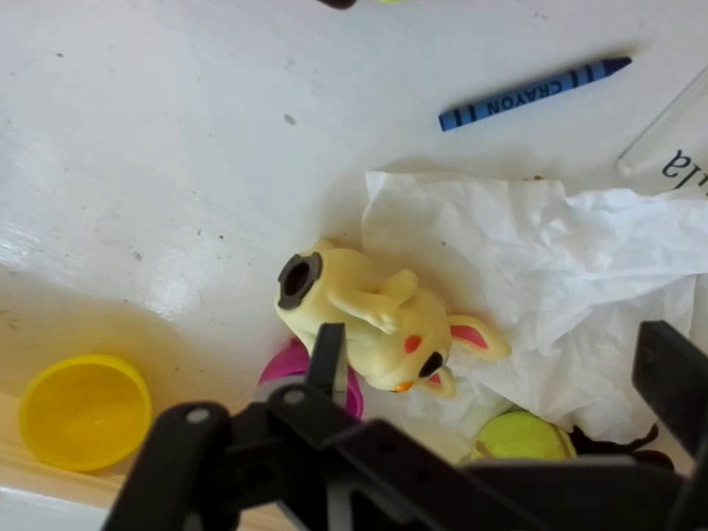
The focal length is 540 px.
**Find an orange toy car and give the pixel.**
can't see any orange toy car

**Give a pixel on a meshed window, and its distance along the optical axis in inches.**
meshed window not visible

**Taking depth into account, what's the distance between the spot at pixel <635, 159> and the spot at pixel <672, 268>?**
2.1 inches

**Tell me how far into the scene the spot at pixel <200, 343> sits, measured from the camera.**
12.3 inches

**Estimate depth: the yellow toy at <389, 316>.**
9.6 inches

